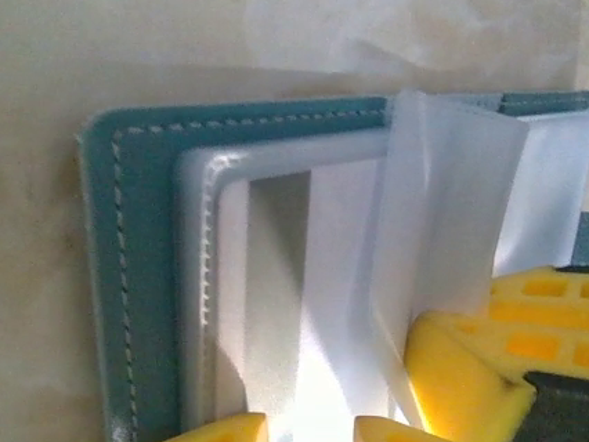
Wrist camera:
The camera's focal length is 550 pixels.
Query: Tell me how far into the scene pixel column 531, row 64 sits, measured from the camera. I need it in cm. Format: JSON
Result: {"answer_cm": 14.8}
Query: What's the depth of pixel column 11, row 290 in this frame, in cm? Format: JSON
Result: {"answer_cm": 7.2}
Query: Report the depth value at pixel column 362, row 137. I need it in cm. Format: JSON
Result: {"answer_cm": 9.8}
